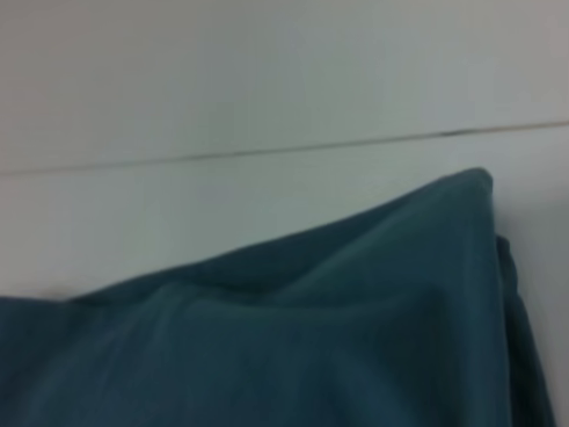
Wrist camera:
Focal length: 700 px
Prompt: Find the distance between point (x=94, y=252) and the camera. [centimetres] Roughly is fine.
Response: ~38 centimetres

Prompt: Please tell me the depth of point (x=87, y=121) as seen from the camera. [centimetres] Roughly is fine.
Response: ~44 centimetres

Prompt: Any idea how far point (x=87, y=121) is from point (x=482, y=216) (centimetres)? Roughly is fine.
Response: ~27 centimetres

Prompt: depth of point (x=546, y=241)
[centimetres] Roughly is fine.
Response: ~28 centimetres

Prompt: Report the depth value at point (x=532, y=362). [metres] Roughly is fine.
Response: ~0.26 metres

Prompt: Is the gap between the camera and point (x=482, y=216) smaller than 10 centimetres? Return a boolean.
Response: false

